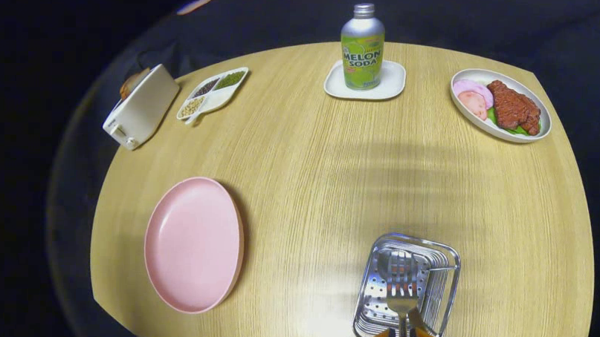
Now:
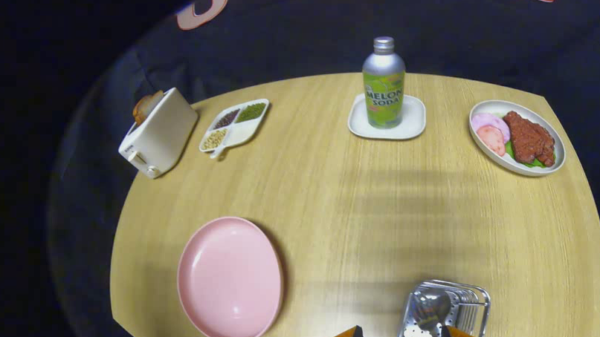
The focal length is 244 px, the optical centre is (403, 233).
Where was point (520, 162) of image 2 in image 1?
[503, 128]
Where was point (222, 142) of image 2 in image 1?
[198, 109]
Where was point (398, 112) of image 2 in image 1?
[376, 74]
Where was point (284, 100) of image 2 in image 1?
[264, 68]
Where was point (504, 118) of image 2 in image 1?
[488, 86]
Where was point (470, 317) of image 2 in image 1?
[439, 284]
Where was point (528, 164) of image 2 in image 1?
[511, 130]
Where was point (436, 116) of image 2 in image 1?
[417, 80]
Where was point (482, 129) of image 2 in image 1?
[463, 94]
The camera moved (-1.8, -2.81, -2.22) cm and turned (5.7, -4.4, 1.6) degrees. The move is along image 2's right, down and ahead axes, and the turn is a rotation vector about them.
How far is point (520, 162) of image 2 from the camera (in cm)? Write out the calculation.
Same point in image 1: (503, 128)
Lens distortion: too large to triangulate
Estimated depth: about 36.9 cm
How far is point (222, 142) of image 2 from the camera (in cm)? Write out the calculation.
Same point in image 1: (198, 109)
Lens distortion: too large to triangulate
Estimated depth: about 35.7 cm
